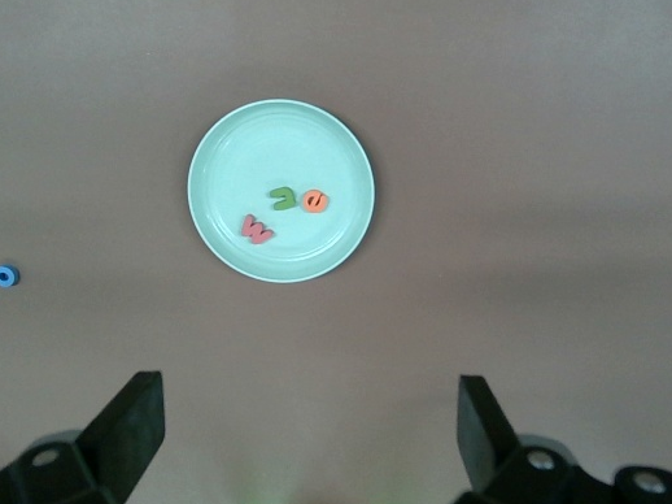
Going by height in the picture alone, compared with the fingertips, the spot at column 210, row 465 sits lower.
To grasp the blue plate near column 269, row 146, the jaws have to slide left.
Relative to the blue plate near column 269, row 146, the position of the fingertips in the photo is lower.
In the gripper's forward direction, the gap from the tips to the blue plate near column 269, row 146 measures 388 mm.
